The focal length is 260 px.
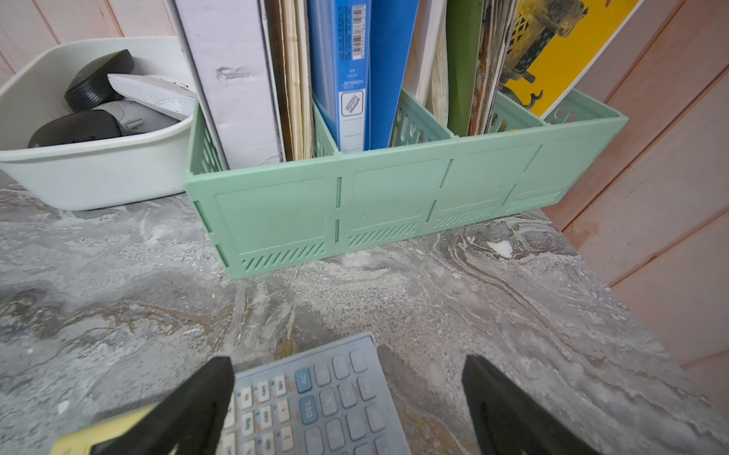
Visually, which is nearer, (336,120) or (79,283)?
(336,120)

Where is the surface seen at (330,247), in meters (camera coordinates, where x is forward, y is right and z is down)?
(0.205, -0.016, 0.018)

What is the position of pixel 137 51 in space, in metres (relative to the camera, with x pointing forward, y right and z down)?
(0.335, -0.279, -0.213)

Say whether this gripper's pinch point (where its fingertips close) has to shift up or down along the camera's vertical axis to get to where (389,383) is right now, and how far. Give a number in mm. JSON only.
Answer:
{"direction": "down", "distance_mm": 42}

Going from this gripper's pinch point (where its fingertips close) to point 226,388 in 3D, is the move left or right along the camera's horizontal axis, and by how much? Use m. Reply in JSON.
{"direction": "left", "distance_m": 0.045}

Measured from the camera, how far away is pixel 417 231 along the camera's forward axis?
0.742 feet

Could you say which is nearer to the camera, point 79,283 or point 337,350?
point 337,350

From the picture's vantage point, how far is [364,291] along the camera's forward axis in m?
0.20

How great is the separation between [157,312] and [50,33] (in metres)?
0.39

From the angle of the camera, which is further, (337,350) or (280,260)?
(280,260)

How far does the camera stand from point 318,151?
202 millimetres

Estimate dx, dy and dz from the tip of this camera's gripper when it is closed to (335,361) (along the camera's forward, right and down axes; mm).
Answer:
(52, -9, 23)

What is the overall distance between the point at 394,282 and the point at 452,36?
188mm

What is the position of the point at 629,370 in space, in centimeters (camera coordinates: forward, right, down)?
(17.3, 19.0, 9.3)

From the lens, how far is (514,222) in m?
0.26

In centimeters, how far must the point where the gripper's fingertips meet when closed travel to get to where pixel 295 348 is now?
8.5

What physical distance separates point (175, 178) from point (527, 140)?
295 mm

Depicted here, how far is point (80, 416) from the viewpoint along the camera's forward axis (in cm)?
13.8

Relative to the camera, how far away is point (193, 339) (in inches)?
6.58

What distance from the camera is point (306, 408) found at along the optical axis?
133 mm

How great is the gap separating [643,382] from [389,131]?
0.23 metres

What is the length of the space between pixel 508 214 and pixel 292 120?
22.3cm

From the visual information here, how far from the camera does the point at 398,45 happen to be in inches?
6.35

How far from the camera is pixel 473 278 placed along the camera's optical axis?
21.0 cm

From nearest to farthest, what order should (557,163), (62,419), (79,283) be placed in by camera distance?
(62,419) → (79,283) → (557,163)

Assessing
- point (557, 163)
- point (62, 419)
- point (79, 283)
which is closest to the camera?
point (62, 419)

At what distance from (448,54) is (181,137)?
0.763ft
